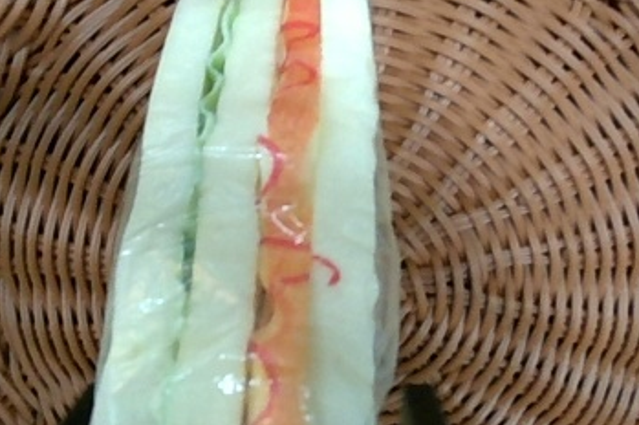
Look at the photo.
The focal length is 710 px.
Using only one horizontal arrow key, which one, left or right, walks a crosshair from the wicker located at (x=608, y=195) onto the wrapped sandwich located at (x=257, y=325)?
Answer: Left
Two claims: the wrapped sandwich located at (x=257, y=325) is to the left of the wicker located at (x=608, y=195), or the wrapped sandwich located at (x=257, y=325) is to the right of the wicker located at (x=608, y=195), from the camera's view. Which direction appears in the false claim: left or right?
Answer: Right
